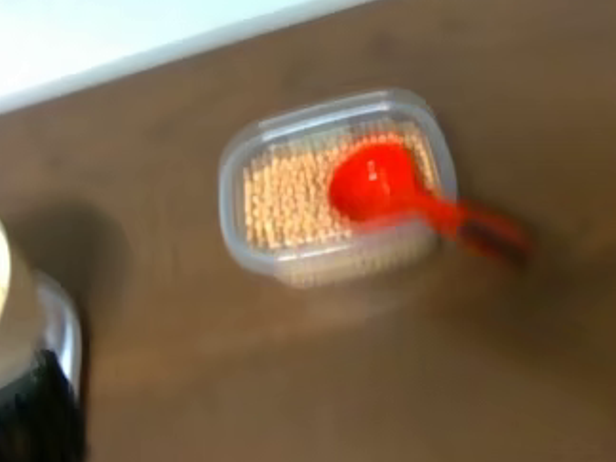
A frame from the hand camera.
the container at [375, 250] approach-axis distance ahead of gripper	0.261 meters.
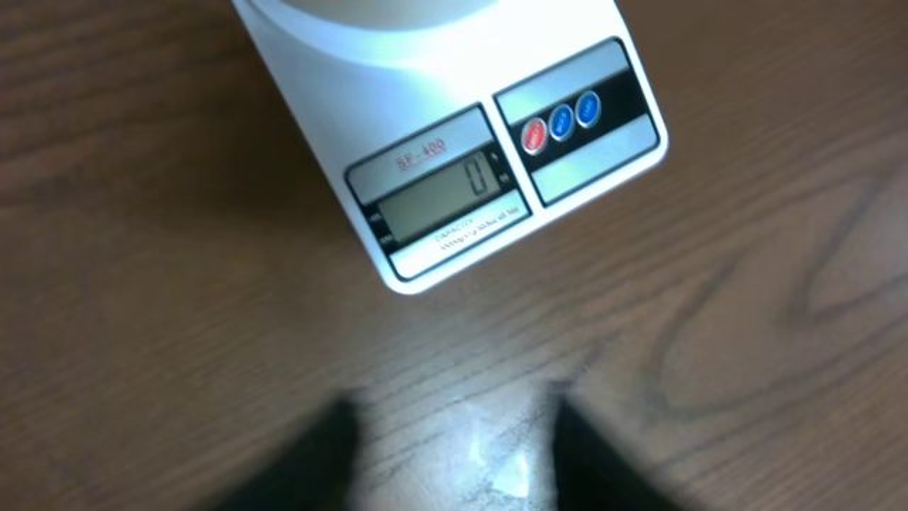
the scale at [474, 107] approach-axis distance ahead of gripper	0.140 meters.
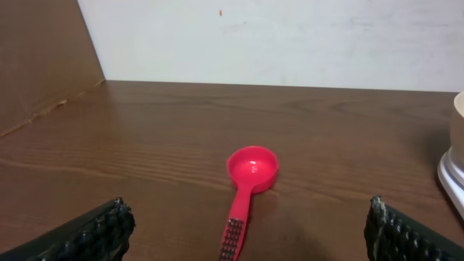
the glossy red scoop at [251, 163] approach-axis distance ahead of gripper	0.220 meters.
